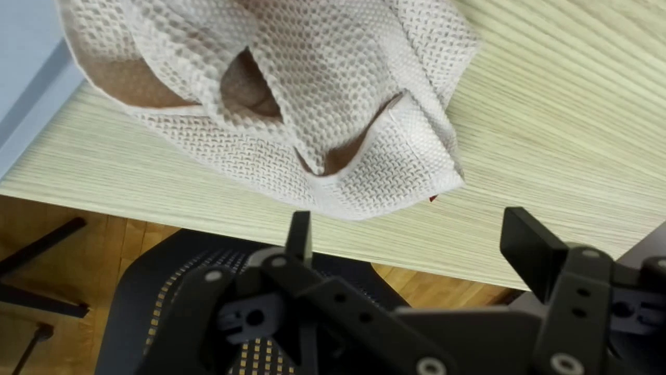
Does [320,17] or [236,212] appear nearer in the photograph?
[320,17]

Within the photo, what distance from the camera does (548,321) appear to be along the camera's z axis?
0.265 ft

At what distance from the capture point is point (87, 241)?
1323 millimetres

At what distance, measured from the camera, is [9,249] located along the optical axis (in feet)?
4.30

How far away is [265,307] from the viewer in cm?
10.6

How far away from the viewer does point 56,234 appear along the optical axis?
48.23 inches

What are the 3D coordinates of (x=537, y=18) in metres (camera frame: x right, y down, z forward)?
(0.124, -0.101, 0.234)

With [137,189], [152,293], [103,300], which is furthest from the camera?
[103,300]

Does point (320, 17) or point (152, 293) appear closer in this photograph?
point (320, 17)

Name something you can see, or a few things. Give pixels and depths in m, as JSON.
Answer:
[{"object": "cloth", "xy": [333, 78], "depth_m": 0.206}, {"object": "chair", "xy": [161, 260], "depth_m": 0.510}]

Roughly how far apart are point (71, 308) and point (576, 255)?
5.948 ft

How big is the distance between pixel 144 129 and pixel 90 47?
7.0 cm

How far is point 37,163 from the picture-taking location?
0.27 metres

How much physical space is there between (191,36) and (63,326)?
6.434 feet

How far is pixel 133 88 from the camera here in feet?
0.69

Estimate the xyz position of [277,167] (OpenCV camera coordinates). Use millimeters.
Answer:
(-41, -11, 263)

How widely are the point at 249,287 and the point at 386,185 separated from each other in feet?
0.49

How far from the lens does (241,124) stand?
18.1 cm
